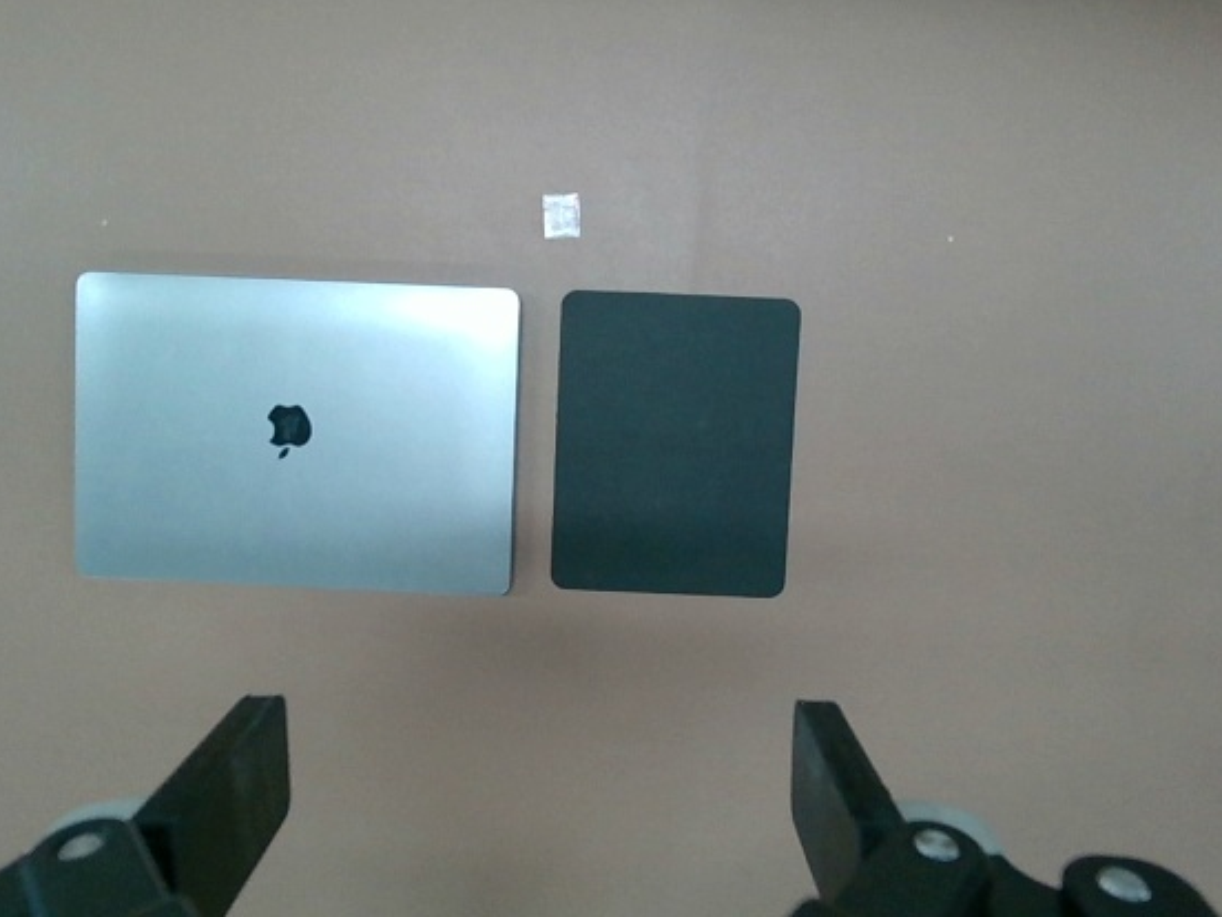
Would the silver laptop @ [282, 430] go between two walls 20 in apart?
Yes

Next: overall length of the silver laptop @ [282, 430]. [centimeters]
Roughly 30.5 cm

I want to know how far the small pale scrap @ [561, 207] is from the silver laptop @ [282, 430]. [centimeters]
Roughly 24.4 cm

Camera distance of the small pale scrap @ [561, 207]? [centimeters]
Roughly 58.2 cm

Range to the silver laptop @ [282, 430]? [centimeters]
Roughly 58.7 cm

